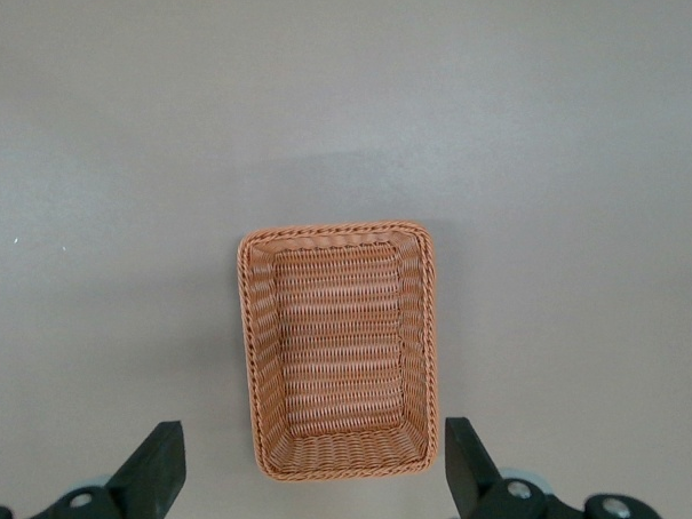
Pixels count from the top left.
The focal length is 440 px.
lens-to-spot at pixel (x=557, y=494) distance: 25.5 in
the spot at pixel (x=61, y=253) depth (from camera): 23.5 in
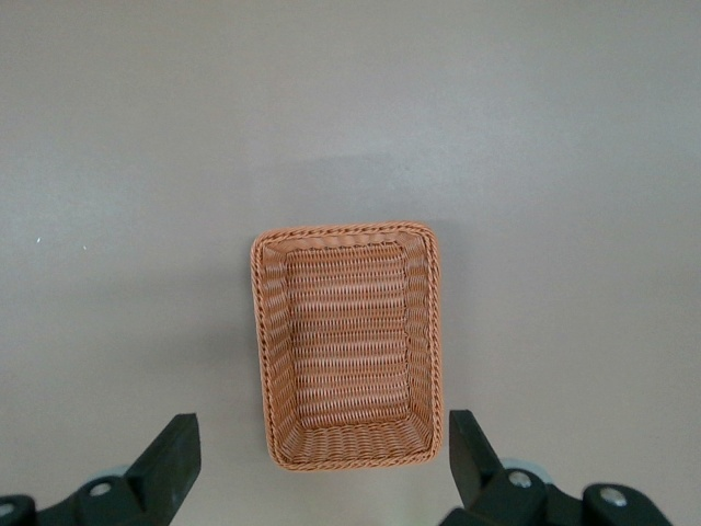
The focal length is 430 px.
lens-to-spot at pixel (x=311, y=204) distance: 23.4 in
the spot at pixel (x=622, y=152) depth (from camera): 23.2 in
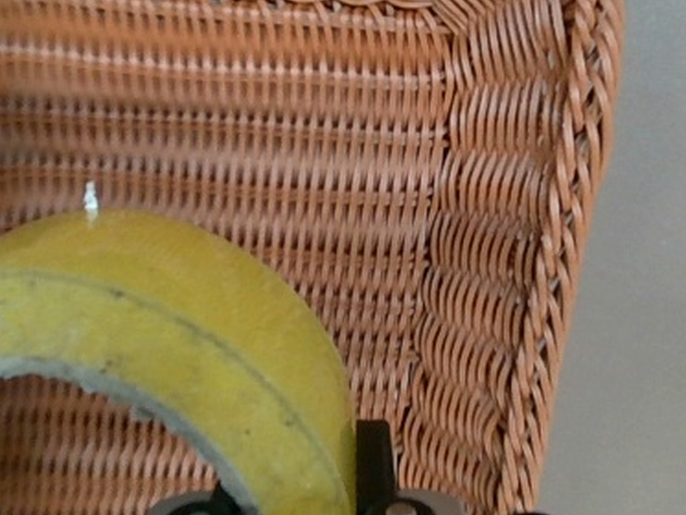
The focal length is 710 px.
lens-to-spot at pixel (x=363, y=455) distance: 5.8 in
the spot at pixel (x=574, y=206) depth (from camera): 8.2 in
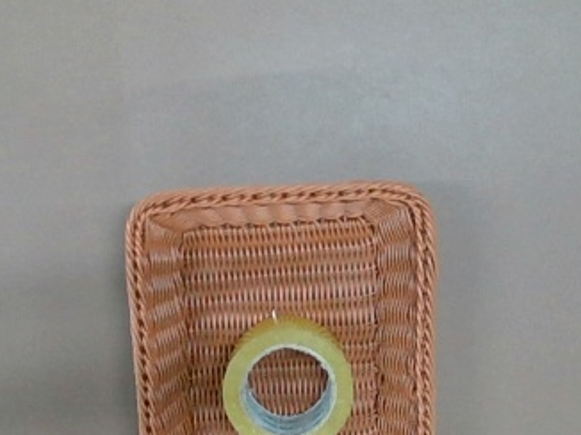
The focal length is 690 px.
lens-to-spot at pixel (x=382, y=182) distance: 21.2 in
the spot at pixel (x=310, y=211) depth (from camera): 22.9 in
